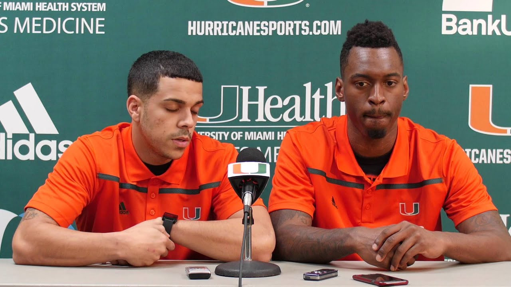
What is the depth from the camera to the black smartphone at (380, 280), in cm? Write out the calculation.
Opposite edges: (354, 280), (407, 280)
True size across the view ~ 10.8 cm
Apparent size = 407 - 354 = 53 px
Focal length ~ 1350 px
Depth = focal length * true size / apparent size = 1350 * 10.8 / 53 = 275.1 cm
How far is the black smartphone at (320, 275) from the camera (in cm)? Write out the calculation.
Opposite edges: (303, 278), (337, 271)
True size across the view ~ 7.3 cm
Apparent size = sqrt((337 - 303)**2 + (278 - 271)**2) = 35 px
Depth = focal length * true size / apparent size = 1350 * 7.3 / 35 = 281.6 cm
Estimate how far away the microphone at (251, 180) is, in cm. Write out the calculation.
Opposite edges: (249, 147), (249, 205)
True size across the view ~ 11.8 cm
Apparent size = 205 - 147 = 58 px
Depth = focal length * true size / apparent size = 1350 * 11.8 / 58 = 274.7 cm
